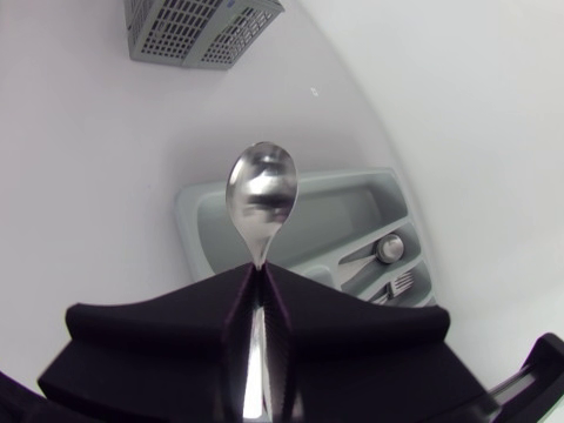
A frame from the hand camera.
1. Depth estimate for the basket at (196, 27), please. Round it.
~22 cm
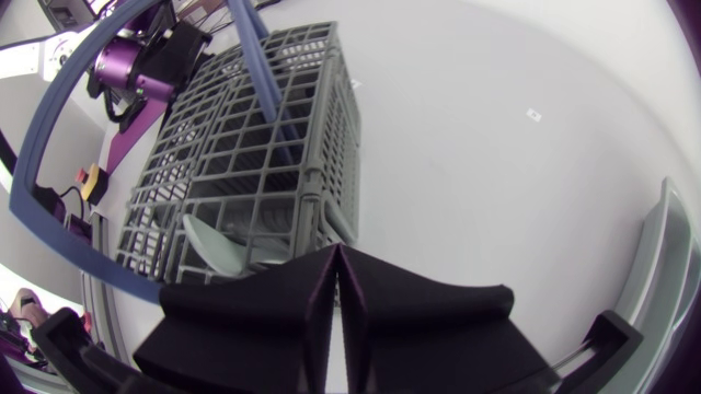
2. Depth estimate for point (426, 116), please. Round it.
~25 cm
